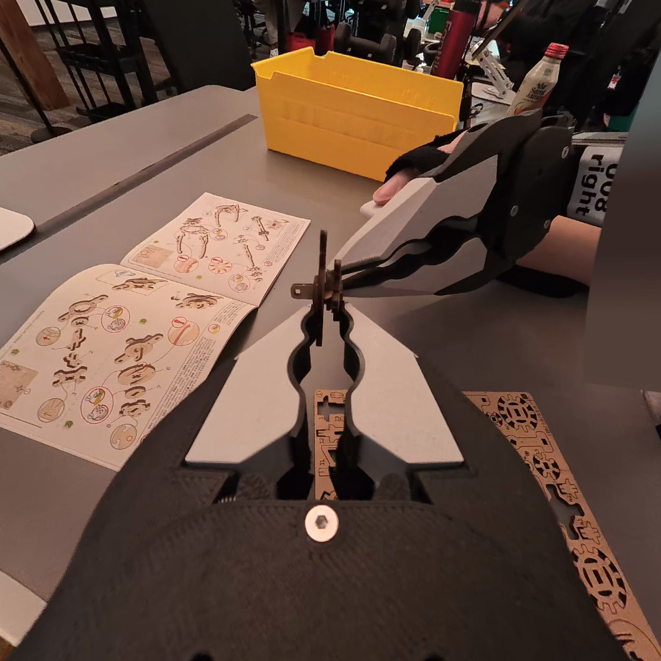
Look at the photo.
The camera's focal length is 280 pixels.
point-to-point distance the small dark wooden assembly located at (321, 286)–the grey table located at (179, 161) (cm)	41.9
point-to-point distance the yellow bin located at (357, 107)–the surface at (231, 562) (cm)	46.4
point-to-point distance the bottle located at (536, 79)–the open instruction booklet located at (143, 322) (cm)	88.8
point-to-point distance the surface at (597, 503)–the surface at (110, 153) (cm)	64.5
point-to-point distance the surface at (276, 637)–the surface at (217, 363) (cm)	19.6
